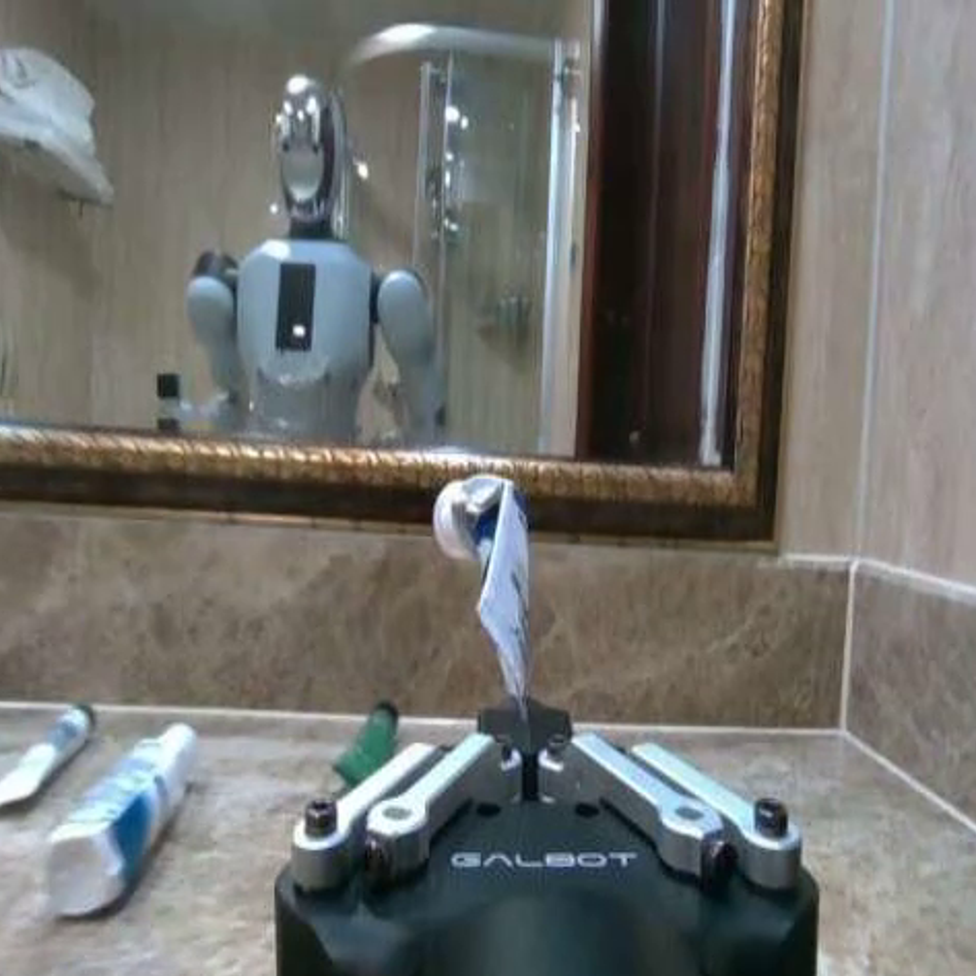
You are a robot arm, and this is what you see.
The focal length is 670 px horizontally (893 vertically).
The white tube near (102, 847) appears at a camera distance of 0.33 m.
The maximum extent of the white tube near (102, 847) is roughly 0.12 m.
